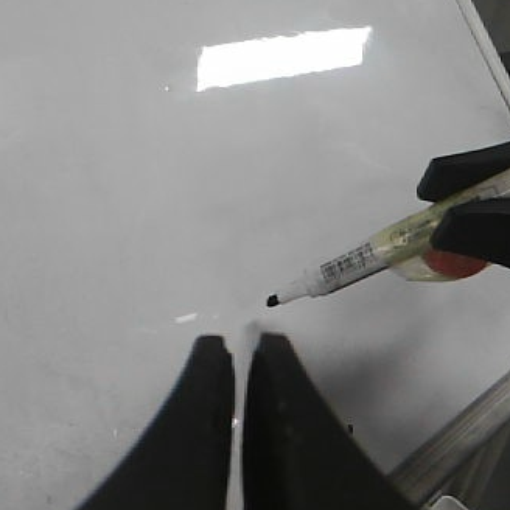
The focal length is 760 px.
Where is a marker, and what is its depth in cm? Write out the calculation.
Pixel: (401, 249)
Edge pixels: (406, 217), (437, 280)
Size in pixels = sqrt((437 - 406)^2 + (280 - 217)^2) = 70 px
Real size ≈ 2.8 cm
Depth = focal length * real size / size in pixels = 760 * 2.8 / 70 = 30.4 cm
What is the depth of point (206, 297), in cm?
32.2
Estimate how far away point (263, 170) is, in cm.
37.6
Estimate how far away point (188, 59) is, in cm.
37.0
